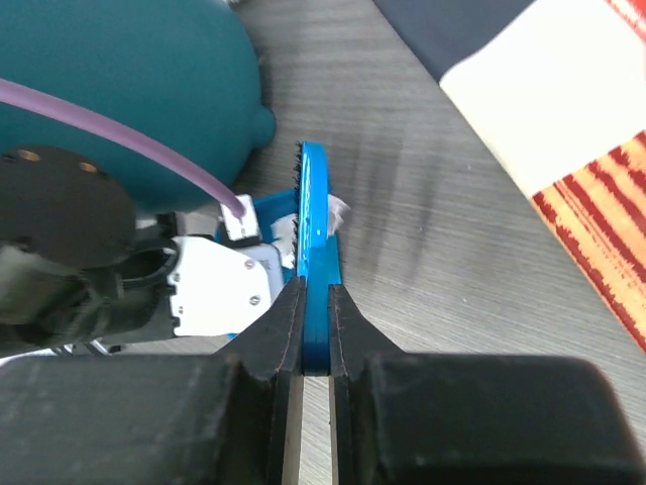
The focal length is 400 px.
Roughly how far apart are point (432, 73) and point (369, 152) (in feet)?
0.214

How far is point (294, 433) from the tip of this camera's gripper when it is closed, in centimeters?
6.6

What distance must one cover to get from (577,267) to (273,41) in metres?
0.288

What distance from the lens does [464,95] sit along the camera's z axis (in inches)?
9.38

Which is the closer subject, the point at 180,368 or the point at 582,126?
the point at 180,368

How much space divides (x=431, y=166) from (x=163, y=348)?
0.359 meters

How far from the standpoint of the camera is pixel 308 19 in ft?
1.029

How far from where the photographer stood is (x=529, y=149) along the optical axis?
216 mm

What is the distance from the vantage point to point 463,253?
24.5 cm

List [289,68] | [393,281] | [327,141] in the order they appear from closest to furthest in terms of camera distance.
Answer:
1. [393,281]
2. [327,141]
3. [289,68]

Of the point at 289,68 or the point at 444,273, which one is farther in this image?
the point at 289,68

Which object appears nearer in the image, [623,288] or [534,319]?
[623,288]

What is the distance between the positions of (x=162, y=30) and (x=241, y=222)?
13.5 centimetres

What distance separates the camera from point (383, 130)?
27.6cm

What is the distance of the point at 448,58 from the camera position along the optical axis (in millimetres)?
245

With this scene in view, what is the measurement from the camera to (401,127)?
10.56 inches

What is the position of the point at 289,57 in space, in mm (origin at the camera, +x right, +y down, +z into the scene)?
(-29, -154, 327)

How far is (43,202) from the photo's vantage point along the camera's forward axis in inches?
5.58

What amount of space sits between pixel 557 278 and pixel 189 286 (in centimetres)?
20.9

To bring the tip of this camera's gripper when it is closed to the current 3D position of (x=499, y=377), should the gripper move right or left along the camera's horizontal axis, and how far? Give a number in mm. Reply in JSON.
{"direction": "right", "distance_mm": 18}

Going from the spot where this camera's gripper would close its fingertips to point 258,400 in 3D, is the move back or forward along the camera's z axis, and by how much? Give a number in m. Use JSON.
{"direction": "back", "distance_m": 0.102}

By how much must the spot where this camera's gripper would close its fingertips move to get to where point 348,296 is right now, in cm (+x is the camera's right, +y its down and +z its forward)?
(1.0, -0.1, -2.5)

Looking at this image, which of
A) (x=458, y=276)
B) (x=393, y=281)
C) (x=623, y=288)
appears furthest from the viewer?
(x=393, y=281)

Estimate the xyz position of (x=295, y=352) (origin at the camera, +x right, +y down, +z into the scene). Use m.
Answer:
(-0.006, 0.023, 0.082)

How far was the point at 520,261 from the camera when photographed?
0.740 feet

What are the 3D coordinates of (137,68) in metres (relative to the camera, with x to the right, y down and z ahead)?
(-0.109, -0.102, 0.229)

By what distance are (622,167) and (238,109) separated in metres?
0.245
